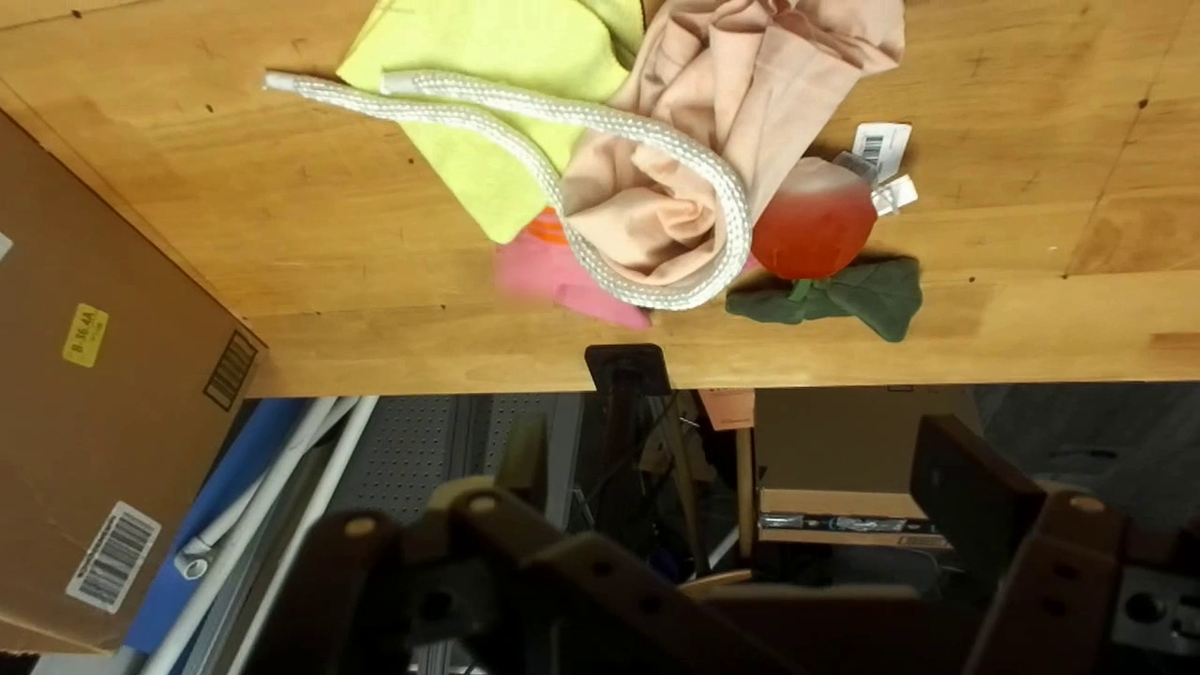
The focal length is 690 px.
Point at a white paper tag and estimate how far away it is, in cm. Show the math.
Position in the image: (881, 139)
Edges: (854, 140), (902, 155)
Size in the image = sqrt((902 - 854)^2 + (155 - 140)^2) = 50 px
Actual size: about 3.4 cm
Depth = focal length * actual size / size in the image = 690 * 3.4 / 50 = 46.9 cm
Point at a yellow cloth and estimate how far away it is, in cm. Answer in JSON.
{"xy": [544, 45], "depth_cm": 39.6}
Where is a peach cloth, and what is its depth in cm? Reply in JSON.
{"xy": [752, 64], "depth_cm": 35.3}
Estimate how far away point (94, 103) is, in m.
0.505
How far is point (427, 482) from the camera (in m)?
1.296
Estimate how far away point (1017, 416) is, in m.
2.083
